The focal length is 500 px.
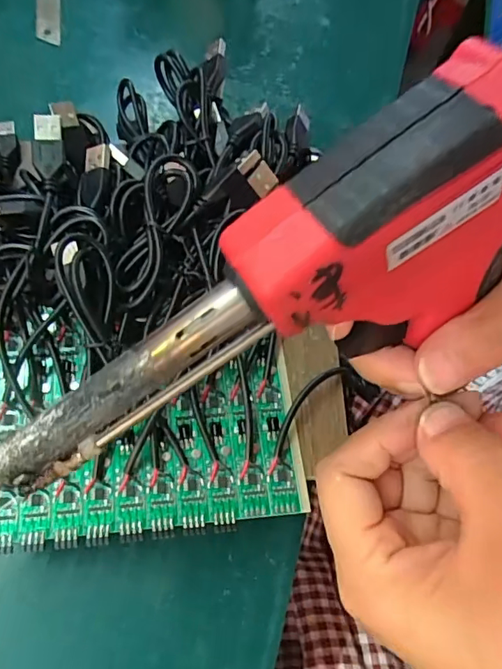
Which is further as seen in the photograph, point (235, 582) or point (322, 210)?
point (235, 582)

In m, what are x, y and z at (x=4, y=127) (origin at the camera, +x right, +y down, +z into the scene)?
(-0.143, -0.117, 0.293)

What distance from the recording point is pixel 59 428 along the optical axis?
0.429 ft

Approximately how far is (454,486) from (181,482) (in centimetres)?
11.3

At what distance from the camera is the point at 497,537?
0.481ft

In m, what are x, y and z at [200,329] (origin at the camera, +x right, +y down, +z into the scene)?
(-0.014, -0.001, 0.131)

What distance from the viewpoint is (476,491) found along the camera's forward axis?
15.3cm

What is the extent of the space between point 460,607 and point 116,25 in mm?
437

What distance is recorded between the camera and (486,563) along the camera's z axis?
144 mm

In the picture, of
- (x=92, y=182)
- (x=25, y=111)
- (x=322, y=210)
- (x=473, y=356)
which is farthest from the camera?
(x=25, y=111)

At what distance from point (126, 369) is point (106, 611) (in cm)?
15.1

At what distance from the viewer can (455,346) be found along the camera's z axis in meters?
0.172

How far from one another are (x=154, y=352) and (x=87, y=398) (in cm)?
2.2

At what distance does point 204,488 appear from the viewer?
216mm

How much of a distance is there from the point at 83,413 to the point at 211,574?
138 mm

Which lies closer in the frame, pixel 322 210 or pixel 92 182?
pixel 322 210

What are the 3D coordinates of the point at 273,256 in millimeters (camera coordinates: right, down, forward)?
(5, -18, 122)

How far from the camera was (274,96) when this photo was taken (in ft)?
1.248

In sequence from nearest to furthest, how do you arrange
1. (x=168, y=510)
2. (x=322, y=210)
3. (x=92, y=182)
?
(x=322, y=210) → (x=168, y=510) → (x=92, y=182)

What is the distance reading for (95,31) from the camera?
392mm

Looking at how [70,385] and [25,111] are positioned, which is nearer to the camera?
[70,385]

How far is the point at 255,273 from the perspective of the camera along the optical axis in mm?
123

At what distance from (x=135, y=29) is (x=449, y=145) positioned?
0.372 metres
